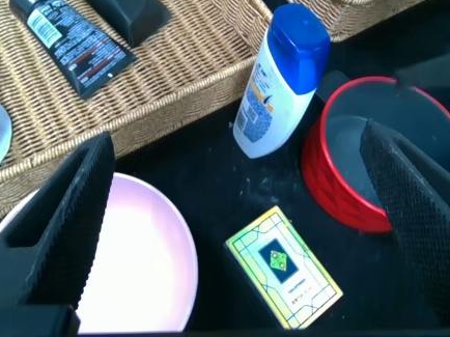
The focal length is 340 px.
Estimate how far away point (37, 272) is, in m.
0.069
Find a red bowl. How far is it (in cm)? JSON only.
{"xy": [365, 99], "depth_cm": 35.8}
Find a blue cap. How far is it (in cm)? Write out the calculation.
Position in the image: (298, 36)
Edge pixels: (278, 7), (320, 80)
Span in the image = √((320 − 278)² + (80 − 7)²) = 84 px
Real span ≈ 5.7 cm
Depth = focal length × real span / span in the image = 340 × 5.7 / 84 = 23.1 cm
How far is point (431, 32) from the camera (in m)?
0.464
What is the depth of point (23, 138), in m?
0.333
